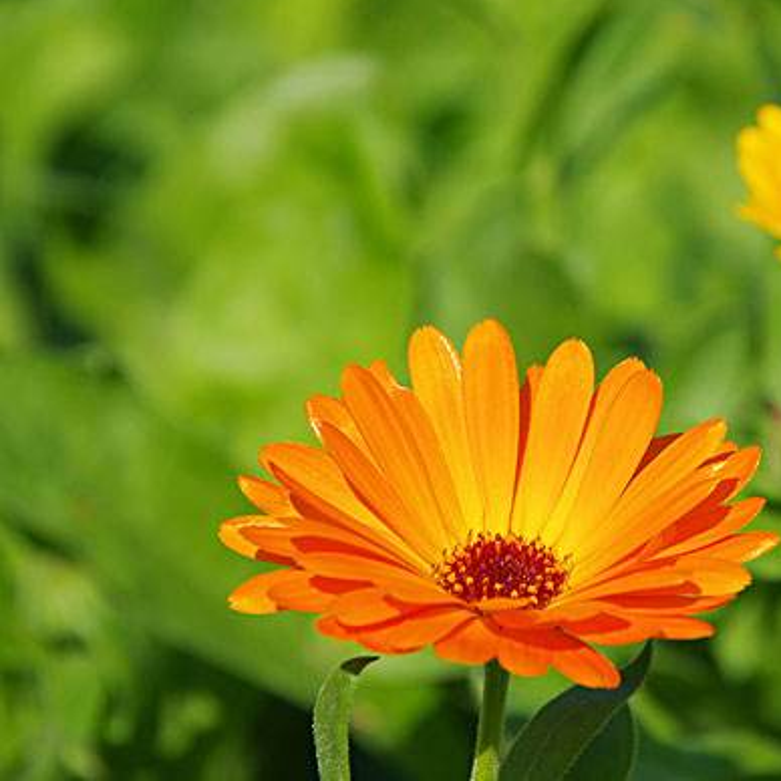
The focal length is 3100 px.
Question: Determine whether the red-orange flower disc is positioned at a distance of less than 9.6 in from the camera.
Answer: no

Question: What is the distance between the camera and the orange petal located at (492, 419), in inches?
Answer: 15.4

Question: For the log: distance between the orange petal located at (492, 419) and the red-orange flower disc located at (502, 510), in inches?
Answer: 0.5

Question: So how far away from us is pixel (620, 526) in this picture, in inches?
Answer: 15.0

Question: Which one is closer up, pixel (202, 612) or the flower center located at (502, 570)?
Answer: flower center located at (502, 570)

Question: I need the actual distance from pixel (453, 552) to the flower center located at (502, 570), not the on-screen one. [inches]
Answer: 0.3

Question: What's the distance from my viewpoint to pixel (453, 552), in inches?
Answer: 15.5

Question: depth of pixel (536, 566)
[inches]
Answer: 15.5

